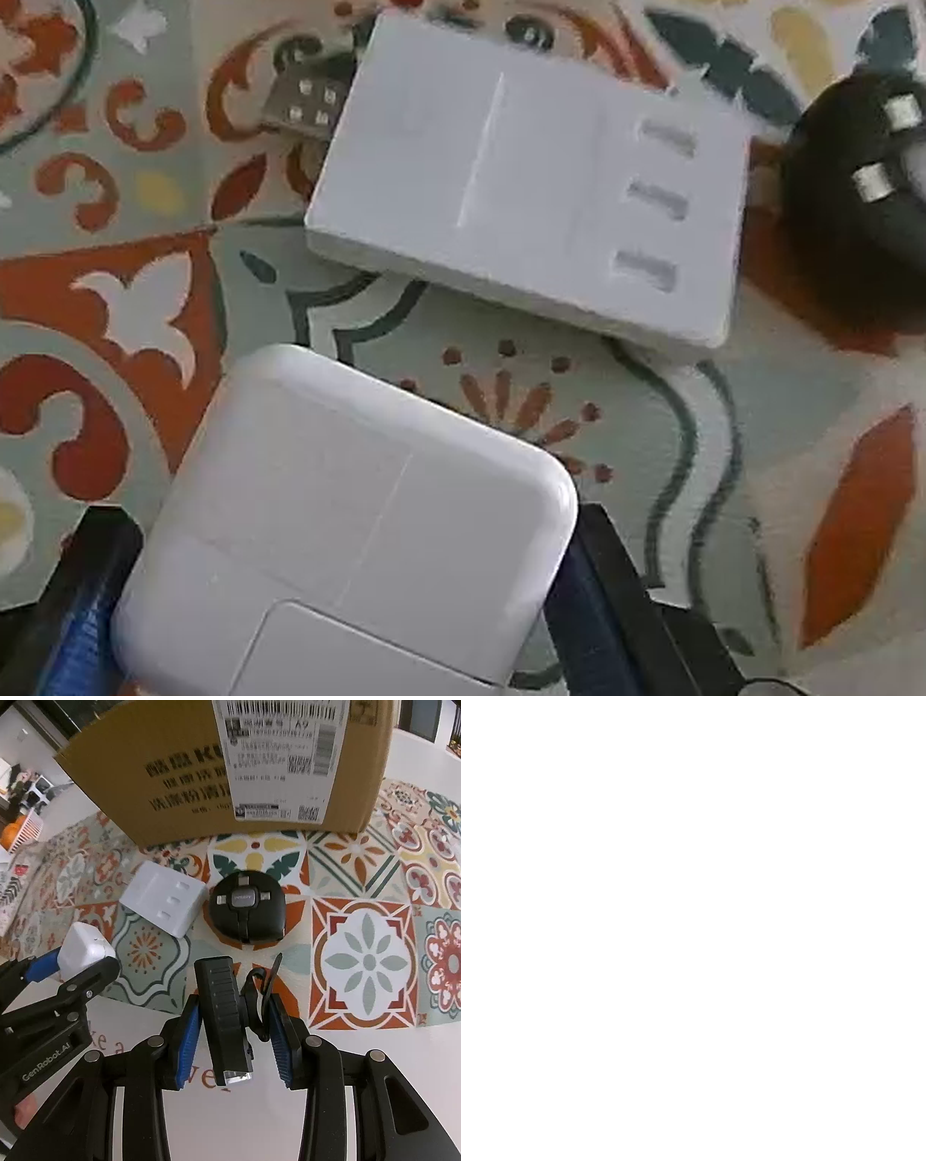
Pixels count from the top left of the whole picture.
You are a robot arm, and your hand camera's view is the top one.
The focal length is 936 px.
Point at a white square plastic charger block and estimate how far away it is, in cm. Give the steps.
Location: (353, 582)
Edge pixels: (163, 501), (522, 655)
Span in the image = √((522 − 163)² + (655 − 501)²) = 391 px
Actual span ≈ 4.3 cm
Distance from the camera = focal length × actual span ÷ span in the image = 936 × 4.3 ÷ 391 = 10.3 cm
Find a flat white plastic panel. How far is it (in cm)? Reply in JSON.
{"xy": [536, 204], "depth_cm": 16.0}
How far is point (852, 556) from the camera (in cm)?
15.5
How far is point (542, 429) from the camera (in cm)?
16.4
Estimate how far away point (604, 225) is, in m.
0.159
